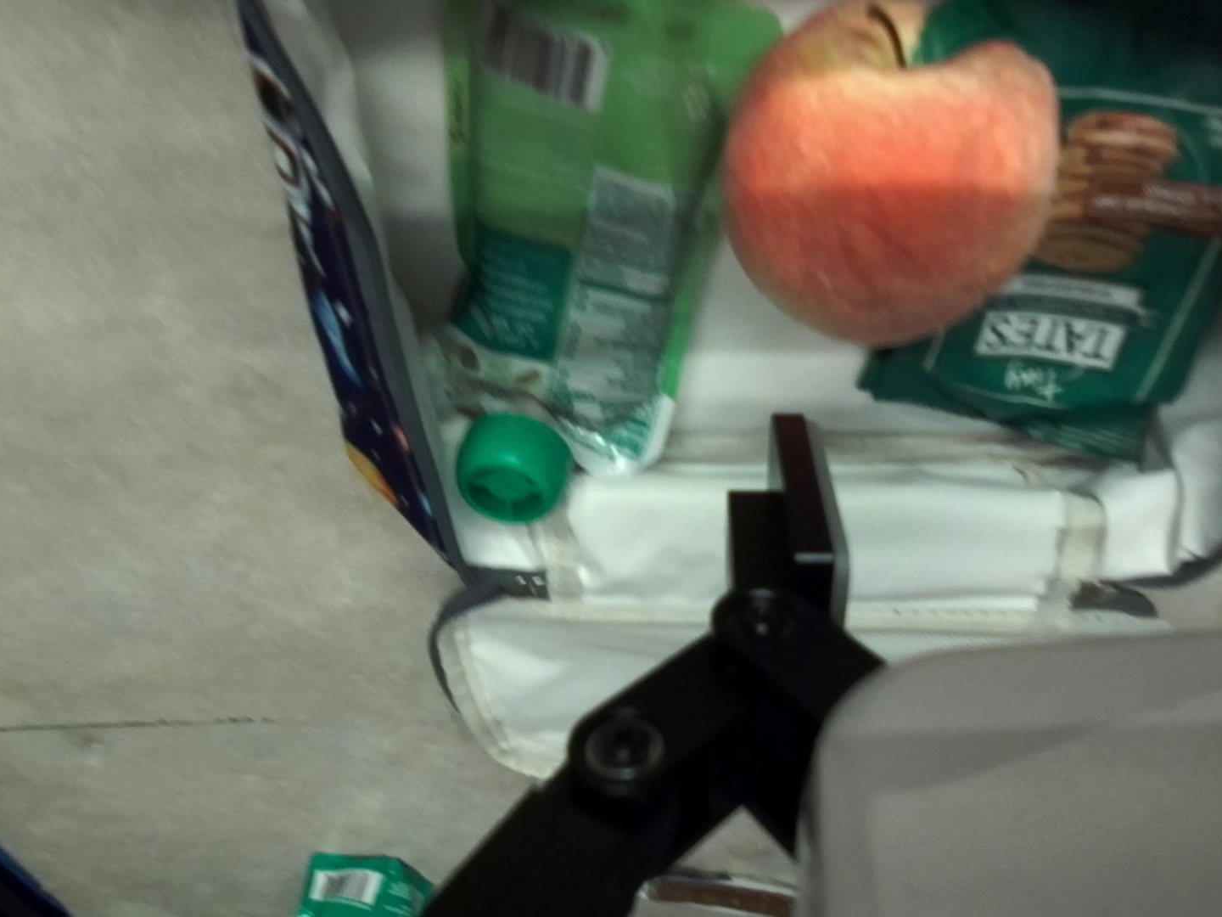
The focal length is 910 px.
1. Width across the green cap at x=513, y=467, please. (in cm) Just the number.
3.2
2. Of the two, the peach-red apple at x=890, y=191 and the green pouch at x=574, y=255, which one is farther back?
green pouch
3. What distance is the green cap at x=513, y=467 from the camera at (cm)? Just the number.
24.3
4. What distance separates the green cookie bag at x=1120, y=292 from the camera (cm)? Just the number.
23.7
